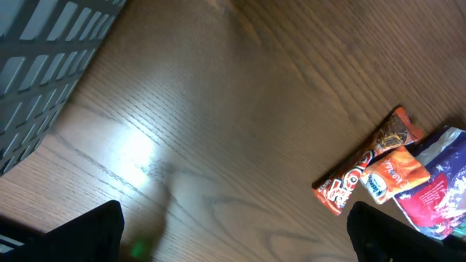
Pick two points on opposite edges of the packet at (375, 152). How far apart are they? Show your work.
Actual span ≈ 17.0 cm
Edge pixels: (322, 202), (409, 121)
Span in the image = sqrt((409 - 322)^2 + (202 - 121)^2) = 119 px
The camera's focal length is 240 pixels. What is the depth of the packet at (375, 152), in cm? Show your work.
Distance from the camera = focal length * actual span / span in the image = 240 * 17.0 / 119 = 34.3 cm
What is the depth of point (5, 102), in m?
0.14
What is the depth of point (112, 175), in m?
0.32
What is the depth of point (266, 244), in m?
0.39
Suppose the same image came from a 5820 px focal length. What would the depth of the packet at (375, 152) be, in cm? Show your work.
Distance from the camera = focal length * actual span / span in the image = 5820 * 17.0 / 119 = 831.4 cm
